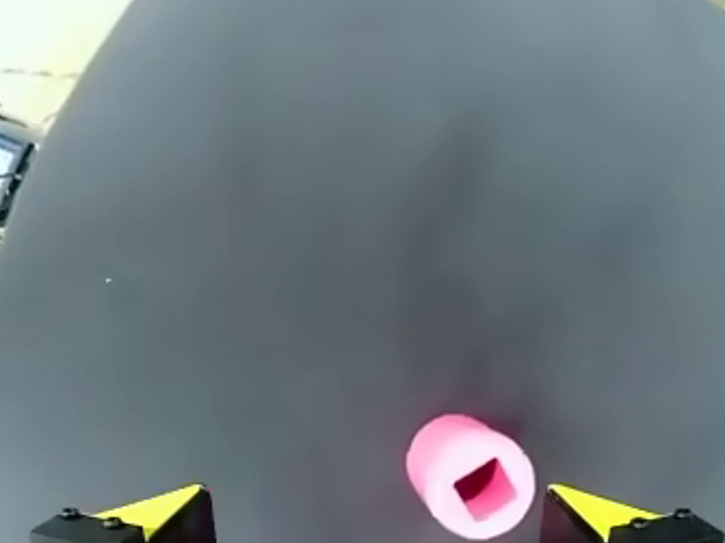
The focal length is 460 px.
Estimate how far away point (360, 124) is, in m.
0.198
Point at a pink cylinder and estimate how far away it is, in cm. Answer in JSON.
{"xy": [475, 479], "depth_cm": 14.6}
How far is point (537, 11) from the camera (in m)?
0.209
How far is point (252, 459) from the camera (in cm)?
18.4
